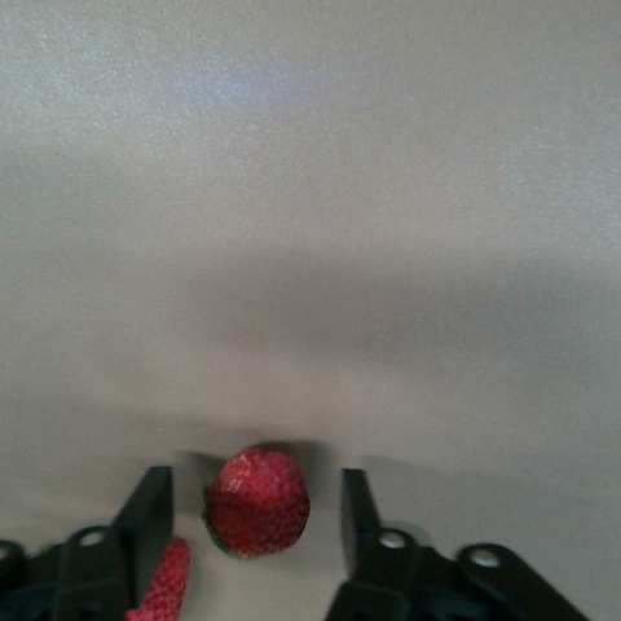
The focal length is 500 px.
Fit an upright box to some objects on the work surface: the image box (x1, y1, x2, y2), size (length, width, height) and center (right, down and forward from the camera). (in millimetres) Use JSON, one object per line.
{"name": "red strawberry", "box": [203, 448, 310, 559], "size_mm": [30, 27, 23], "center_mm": [-16, 58, 157]}

